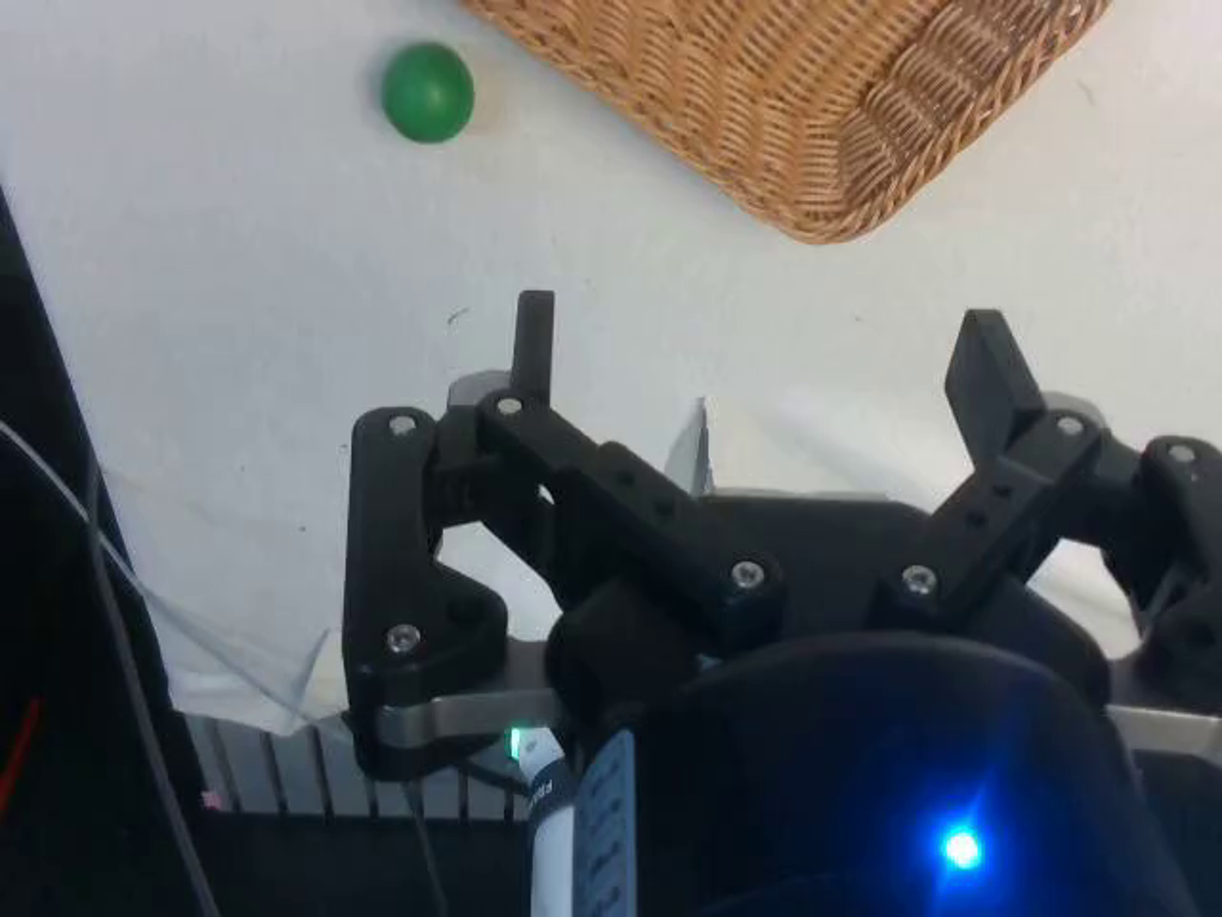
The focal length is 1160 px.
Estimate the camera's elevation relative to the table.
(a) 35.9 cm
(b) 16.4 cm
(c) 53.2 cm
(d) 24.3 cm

c

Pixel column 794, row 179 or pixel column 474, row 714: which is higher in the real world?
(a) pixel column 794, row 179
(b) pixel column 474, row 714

b

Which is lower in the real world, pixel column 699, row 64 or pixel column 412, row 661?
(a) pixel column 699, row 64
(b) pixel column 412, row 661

a

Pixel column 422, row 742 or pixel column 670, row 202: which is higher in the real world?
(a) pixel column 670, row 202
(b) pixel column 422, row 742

b

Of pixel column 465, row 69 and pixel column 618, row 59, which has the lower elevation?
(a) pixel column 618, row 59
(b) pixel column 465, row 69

b

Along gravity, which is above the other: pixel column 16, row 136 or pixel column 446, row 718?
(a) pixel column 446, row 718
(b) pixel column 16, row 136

a

